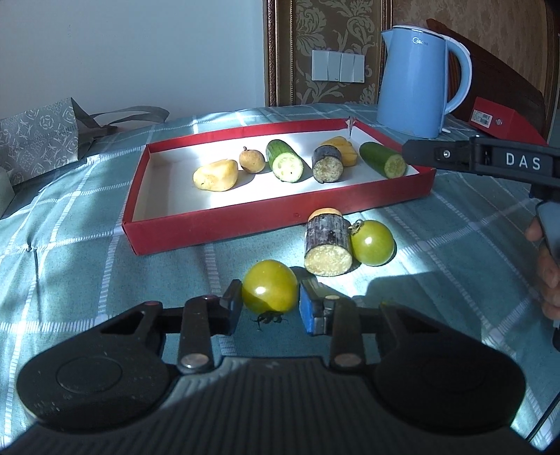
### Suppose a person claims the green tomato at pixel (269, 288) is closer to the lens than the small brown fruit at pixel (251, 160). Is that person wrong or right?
Right.

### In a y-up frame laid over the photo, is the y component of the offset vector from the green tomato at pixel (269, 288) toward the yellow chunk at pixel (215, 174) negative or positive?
Positive.

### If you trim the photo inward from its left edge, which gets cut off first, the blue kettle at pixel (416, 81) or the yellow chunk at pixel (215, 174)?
The yellow chunk.

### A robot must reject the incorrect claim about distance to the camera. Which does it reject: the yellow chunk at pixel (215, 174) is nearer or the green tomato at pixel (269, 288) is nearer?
The yellow chunk is nearer.

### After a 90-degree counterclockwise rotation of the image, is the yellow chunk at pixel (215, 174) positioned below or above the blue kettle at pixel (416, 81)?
Below.

